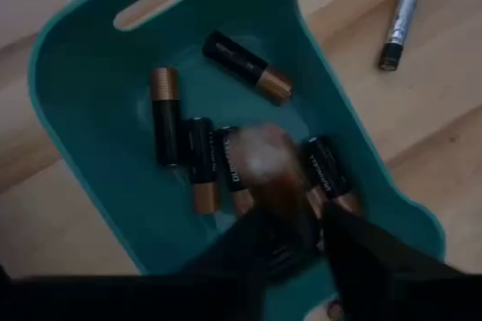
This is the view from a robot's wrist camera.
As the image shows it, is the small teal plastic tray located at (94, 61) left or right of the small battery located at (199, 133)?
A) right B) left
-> B)
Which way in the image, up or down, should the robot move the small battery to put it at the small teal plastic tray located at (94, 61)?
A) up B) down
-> A)
